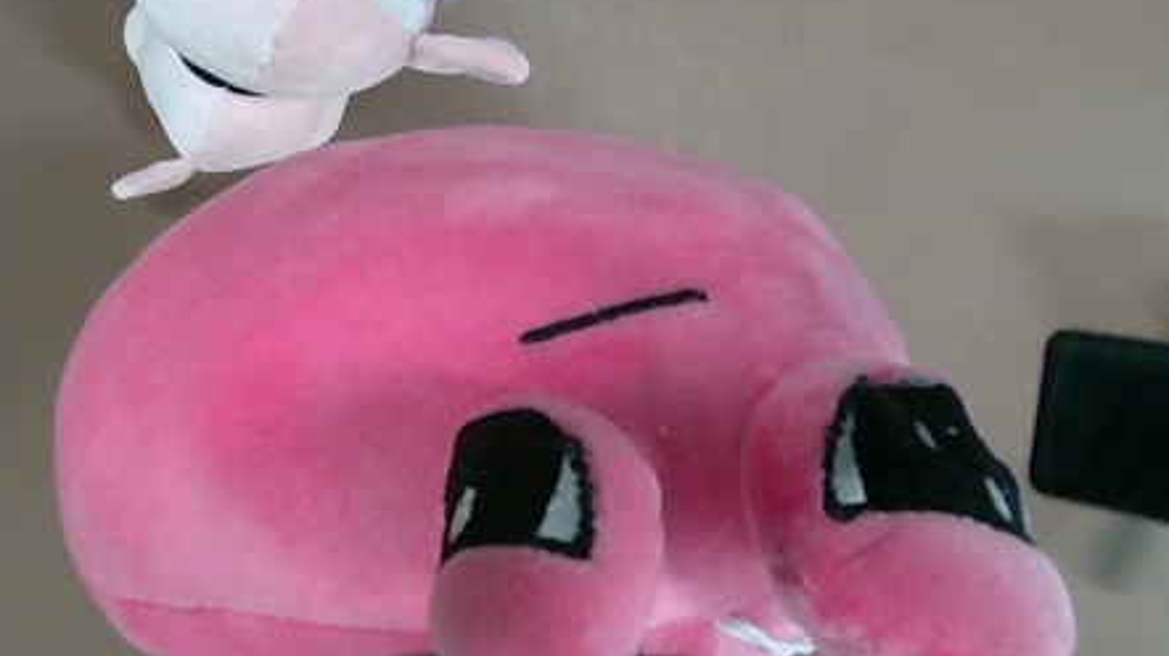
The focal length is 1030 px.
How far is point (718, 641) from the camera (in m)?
0.162
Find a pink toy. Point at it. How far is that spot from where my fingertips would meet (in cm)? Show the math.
Where the fingertips would meet: pixel (557, 655), depth ≈ 16.4 cm
Pink toy: pixel (535, 408), depth ≈ 14.8 cm
Forward = object depth − fingertip depth = 14.8 − 16.4 = -1.6 cm
Right of the fingertips ≈ -0.2 cm
Down from the fingertips ≈ -4.2 cm
Total distance = √(forward² + right² + down²) = √((-1.6)² + (-0.2)² + (-4.2)²) = 4.5 cm
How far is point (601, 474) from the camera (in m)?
0.135
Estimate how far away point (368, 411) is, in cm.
16.5
